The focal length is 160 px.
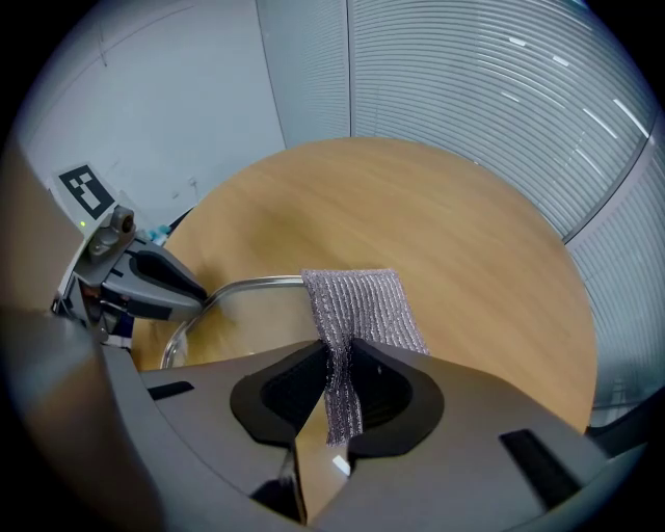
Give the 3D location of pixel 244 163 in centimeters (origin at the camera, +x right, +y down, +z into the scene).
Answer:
(-97.0, -104.1, 131.7)

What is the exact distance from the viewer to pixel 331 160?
0.316 metres

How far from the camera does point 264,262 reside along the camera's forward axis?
0.184 metres

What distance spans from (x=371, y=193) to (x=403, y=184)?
7.3cm

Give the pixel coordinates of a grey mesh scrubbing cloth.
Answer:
(358, 301)

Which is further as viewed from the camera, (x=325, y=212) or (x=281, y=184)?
(x=281, y=184)

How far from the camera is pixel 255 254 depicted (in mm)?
192

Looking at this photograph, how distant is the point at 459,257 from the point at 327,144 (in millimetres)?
428

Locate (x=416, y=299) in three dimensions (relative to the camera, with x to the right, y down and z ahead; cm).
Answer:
(8.0, 3.7, 15.0)

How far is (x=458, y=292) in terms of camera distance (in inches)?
5.88

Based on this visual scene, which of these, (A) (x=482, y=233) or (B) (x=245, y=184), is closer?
(A) (x=482, y=233)

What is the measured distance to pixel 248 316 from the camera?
0.149 metres

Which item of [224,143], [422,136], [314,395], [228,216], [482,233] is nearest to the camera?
[314,395]

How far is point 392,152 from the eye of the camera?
13.37 inches

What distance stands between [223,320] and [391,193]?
0.297m

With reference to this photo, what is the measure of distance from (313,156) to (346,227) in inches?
10.29

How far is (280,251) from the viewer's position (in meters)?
0.190

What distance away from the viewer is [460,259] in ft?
0.561
